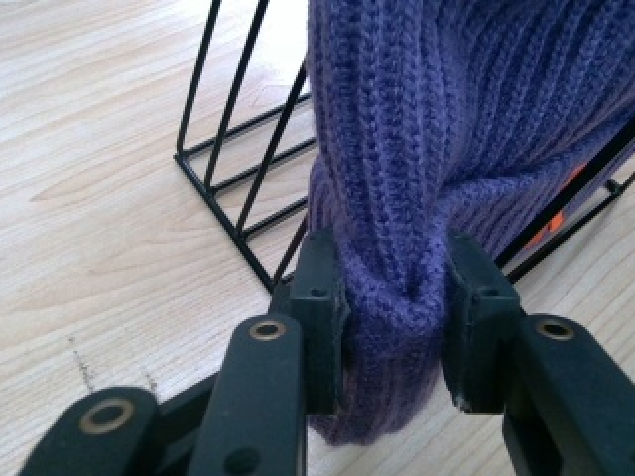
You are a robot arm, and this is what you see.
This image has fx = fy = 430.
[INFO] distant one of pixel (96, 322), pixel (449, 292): Pixel (96, 322)
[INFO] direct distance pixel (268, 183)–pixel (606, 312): 179mm
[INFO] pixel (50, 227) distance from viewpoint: 215mm
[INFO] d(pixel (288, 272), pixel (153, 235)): 69mm
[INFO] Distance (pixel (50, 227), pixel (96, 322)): 58mm
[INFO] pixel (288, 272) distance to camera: 204mm
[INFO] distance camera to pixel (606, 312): 198mm
